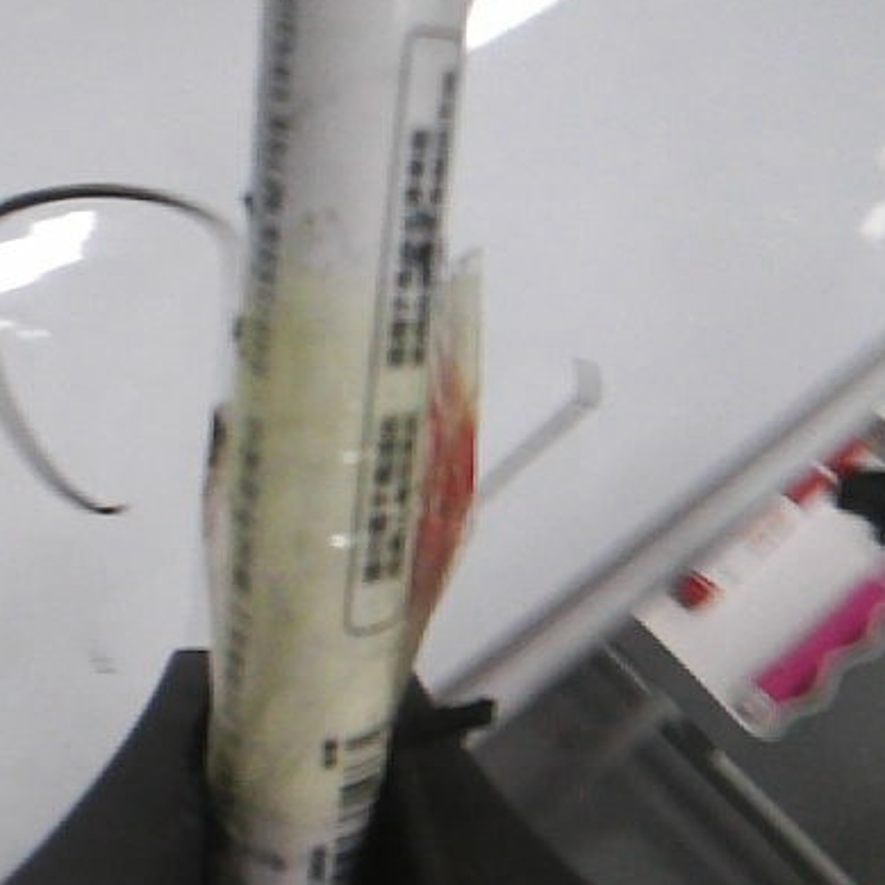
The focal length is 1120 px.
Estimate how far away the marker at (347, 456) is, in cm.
8.0
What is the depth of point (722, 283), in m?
0.358
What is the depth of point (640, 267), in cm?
34.0
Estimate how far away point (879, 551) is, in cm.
54.8
